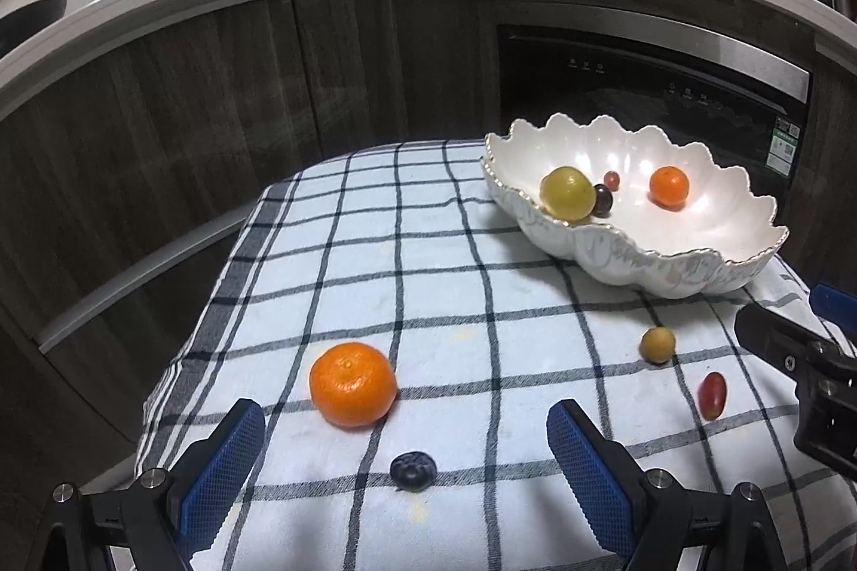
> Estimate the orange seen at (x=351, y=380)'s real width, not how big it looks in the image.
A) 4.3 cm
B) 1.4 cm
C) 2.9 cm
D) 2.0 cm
A
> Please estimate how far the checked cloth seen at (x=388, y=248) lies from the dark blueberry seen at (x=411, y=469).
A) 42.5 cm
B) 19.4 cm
B
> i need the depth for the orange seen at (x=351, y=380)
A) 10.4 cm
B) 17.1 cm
B
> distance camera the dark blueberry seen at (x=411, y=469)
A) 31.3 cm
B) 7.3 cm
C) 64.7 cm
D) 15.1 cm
D
